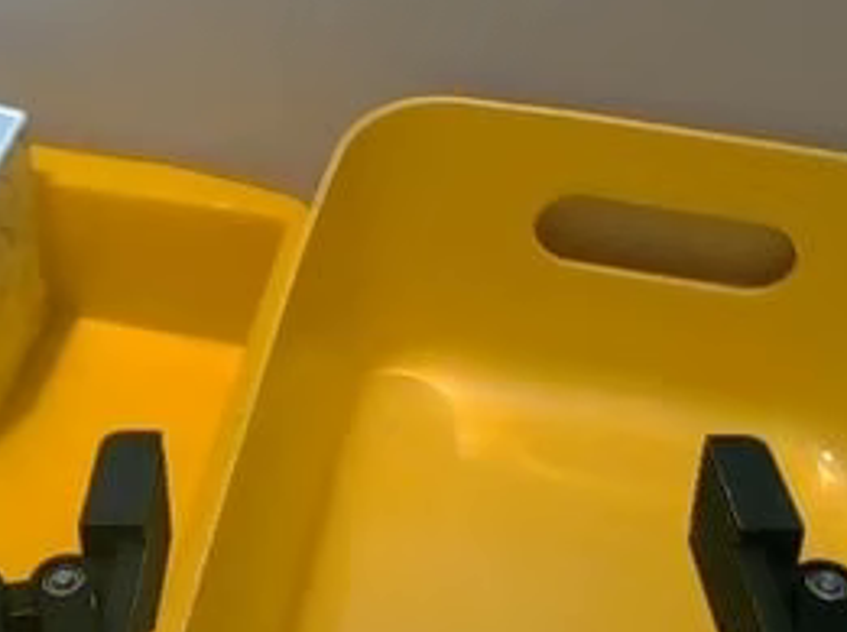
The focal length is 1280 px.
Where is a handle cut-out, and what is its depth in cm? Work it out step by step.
Position in the image: (585, 228)
Opposite edges: (536, 223), (792, 262)
Size in pixels = √((792 - 536)² + (262 - 223)²) = 259 px
Real size ≈ 8.1 cm
Distance = focal length · real size / size in pixels = 1280 · 8.1 / 259 = 40.0 cm
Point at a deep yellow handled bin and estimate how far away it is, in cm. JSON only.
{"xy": [540, 299], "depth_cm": 42.1}
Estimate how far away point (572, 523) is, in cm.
41.3
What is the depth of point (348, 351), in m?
0.421
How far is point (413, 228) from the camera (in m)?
0.403
